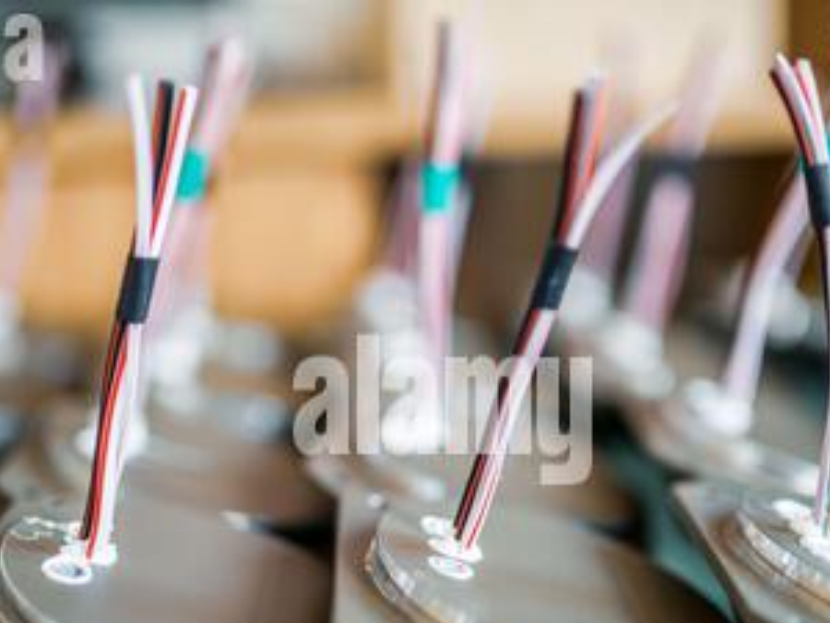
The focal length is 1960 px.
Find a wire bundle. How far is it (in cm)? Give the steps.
Pixel: (134, 305)
Edge pixels: (89, 560), (172, 84)
Span in pixels = sqrt((172 - 89)**2 + (560 - 84)**2) = 483 px
Physical span ~ 10.0 cm
Depth = focal length * physical span / span in pixels = 1960 * 10.0 / 483 = 40.6 cm
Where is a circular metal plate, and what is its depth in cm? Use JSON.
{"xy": [557, 610], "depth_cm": 40.3}
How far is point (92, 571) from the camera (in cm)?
40.5
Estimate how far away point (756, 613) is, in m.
0.391
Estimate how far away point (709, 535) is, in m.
0.429
